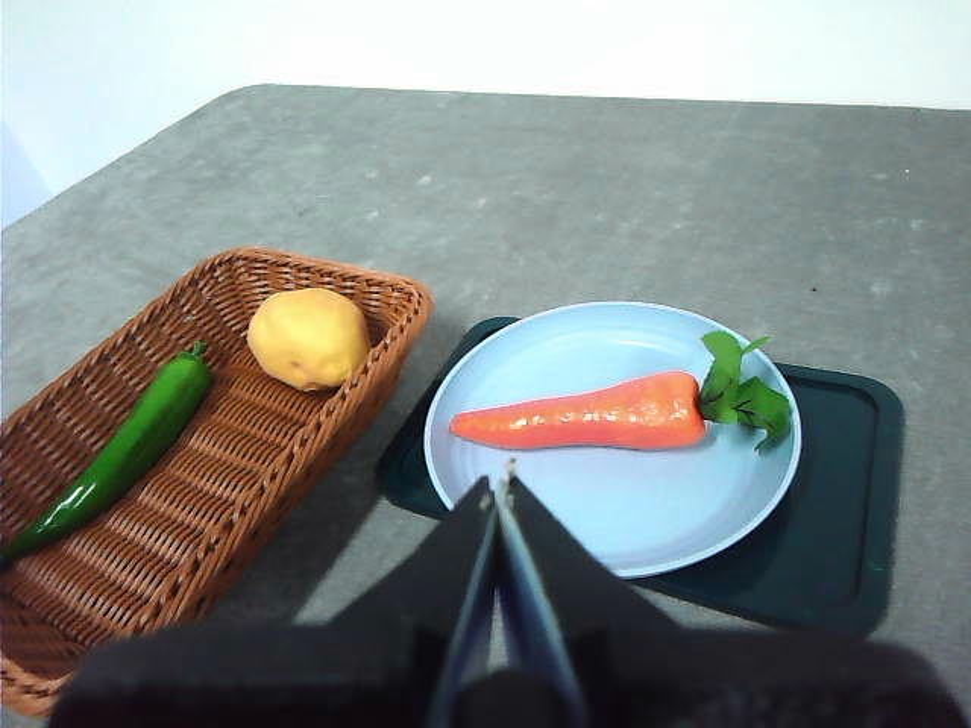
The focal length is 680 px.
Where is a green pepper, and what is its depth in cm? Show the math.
Location: (114, 455)
Opposite edges: (99, 453), (134, 484)
Span in pixels = sqrt((134 - 99)**2 + (484 - 453)**2) = 47 px
Real span ~ 2.7 cm
Distance from the camera = focal length * real span / span in pixels = 680 * 2.7 / 47 = 39.1 cm
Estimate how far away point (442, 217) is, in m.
0.629
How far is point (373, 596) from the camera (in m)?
0.085
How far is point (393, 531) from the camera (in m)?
0.380
